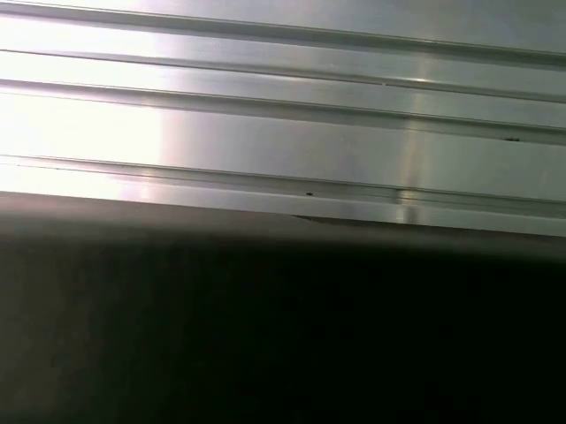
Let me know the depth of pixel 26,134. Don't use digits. Eighteen centimetres
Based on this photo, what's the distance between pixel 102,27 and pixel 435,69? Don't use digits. Eighteen centimetres
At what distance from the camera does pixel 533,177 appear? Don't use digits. Nineteen centimetres
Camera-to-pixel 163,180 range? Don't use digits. Nineteen centimetres
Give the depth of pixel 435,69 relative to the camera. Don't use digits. Nineteen centimetres
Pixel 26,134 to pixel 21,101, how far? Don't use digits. Two centimetres
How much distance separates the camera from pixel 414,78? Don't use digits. Nineteen centimetres
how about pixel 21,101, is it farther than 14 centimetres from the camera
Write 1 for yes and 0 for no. 1
